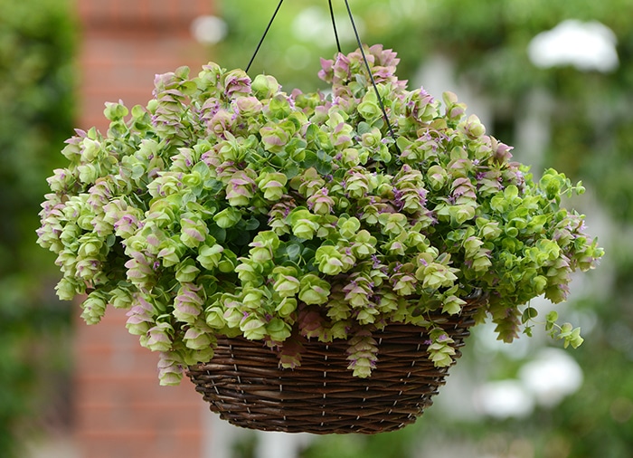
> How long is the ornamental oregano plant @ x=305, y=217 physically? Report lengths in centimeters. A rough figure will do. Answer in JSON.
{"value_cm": 60}
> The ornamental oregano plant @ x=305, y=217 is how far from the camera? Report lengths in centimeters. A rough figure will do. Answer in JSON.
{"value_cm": 156}
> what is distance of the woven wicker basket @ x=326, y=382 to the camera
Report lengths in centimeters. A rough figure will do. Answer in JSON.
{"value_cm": 165}
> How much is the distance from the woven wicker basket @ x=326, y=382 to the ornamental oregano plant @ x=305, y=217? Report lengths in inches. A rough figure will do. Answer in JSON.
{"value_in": 8}
